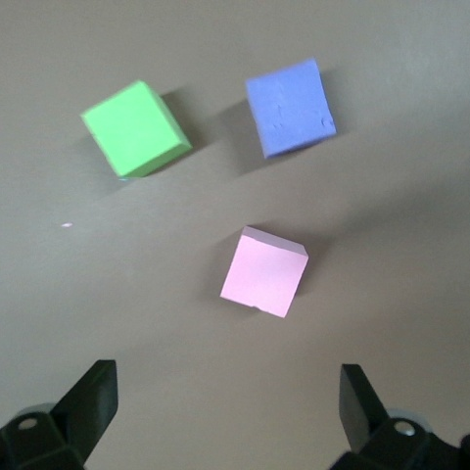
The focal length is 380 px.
### Verify: width of the purple block at x=287, y=98 > 10 centimeters?
no

### What's the camera's distance to the green cube at x=133, y=126 in centimeters?
31.1 centimeters

